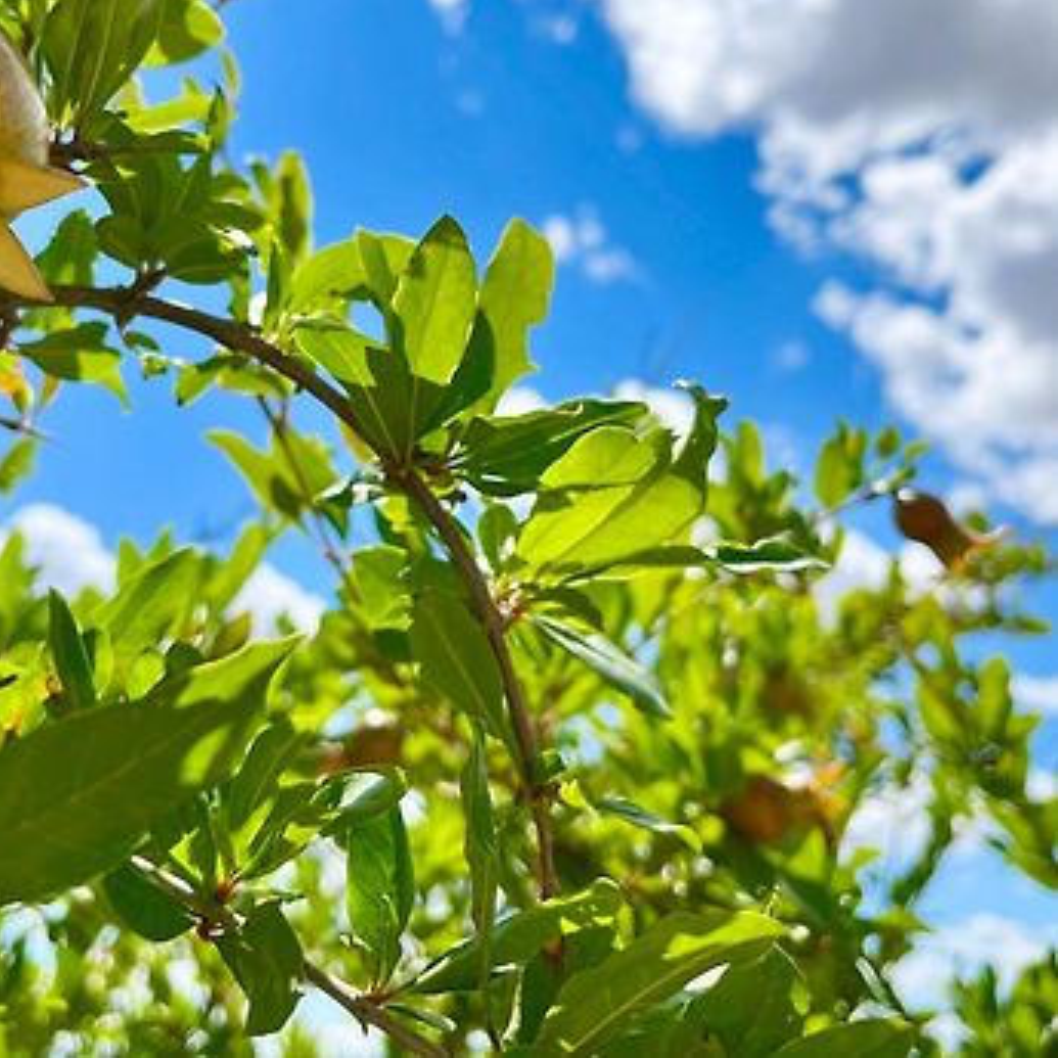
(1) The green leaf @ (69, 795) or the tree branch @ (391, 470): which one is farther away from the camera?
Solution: The tree branch
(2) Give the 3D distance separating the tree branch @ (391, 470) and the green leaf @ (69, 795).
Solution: 8 in
